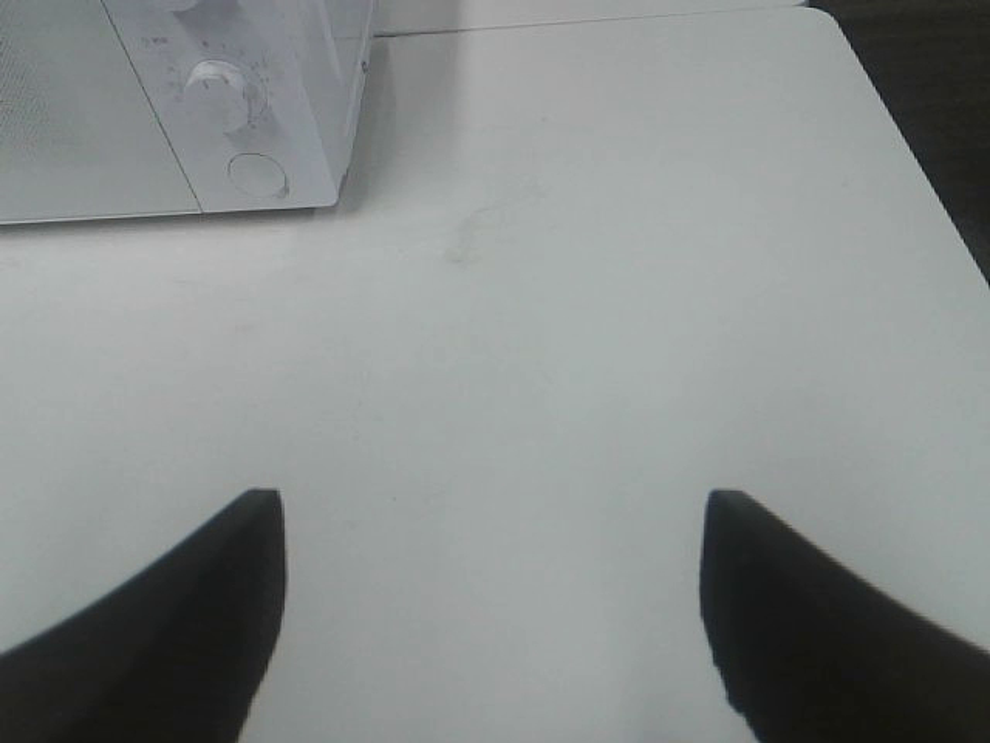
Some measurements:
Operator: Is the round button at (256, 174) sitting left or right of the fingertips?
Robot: left
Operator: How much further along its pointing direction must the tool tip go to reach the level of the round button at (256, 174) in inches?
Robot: 16.1
